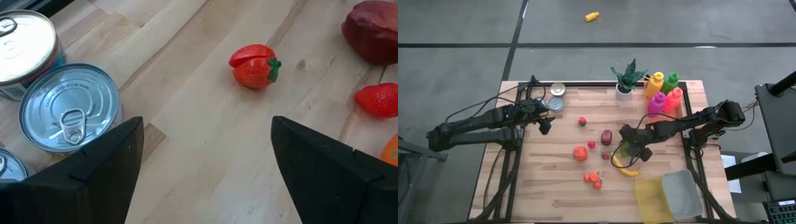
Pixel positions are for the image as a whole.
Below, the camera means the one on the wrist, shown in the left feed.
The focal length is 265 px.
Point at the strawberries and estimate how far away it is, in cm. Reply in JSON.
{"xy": [381, 100], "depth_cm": 25.9}
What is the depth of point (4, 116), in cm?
25.6
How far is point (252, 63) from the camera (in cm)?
25.9
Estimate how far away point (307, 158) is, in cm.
8.0
